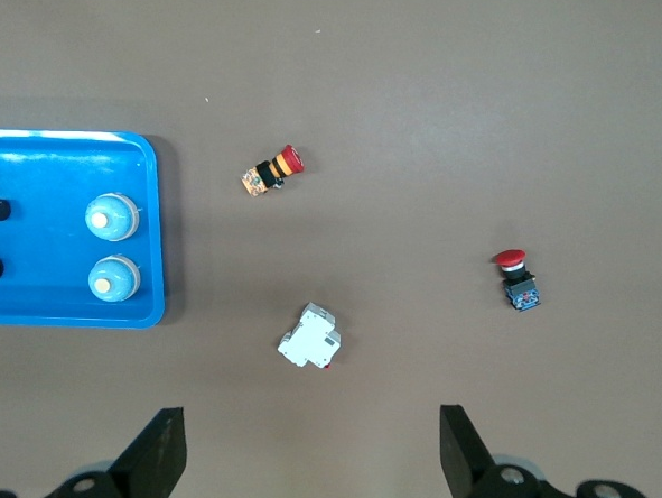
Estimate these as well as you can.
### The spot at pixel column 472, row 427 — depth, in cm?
about 13 cm

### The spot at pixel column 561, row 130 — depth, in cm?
about 55 cm

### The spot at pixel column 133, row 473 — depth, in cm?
about 11 cm

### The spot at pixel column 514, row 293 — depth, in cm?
about 57 cm

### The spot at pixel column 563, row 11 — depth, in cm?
about 53 cm

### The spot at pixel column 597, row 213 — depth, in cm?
about 57 cm

